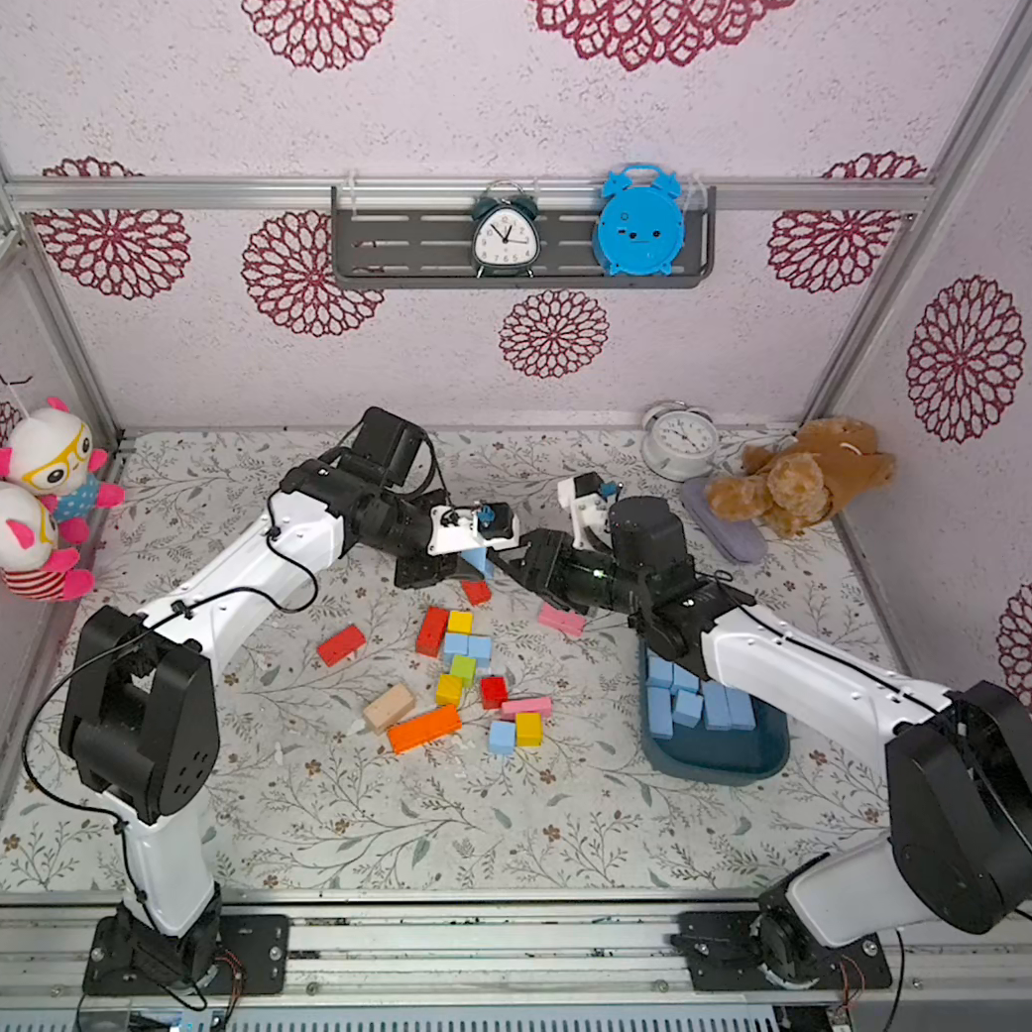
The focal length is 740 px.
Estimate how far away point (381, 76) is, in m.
0.86
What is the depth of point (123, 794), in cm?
50.0
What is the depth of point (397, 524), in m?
0.73
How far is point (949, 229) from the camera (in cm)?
95.8
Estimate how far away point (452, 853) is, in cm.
82.2
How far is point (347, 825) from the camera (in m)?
0.84
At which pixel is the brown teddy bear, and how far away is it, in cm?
(796, 486), 96.8 cm
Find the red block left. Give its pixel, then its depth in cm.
(347, 641), 99.4 cm
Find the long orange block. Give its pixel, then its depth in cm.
(409, 734), 90.7 cm
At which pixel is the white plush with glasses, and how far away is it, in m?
(50, 452), 0.948 m
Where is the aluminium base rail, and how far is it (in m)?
(11, 959), 0.769 m
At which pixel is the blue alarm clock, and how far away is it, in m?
(642, 214), 0.912 m
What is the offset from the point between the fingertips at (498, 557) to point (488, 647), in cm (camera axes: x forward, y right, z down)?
10.7, -0.3, 12.5
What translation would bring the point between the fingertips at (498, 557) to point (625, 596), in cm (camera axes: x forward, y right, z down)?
-12.9, 11.1, 2.8
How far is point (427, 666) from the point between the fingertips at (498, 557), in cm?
20.9
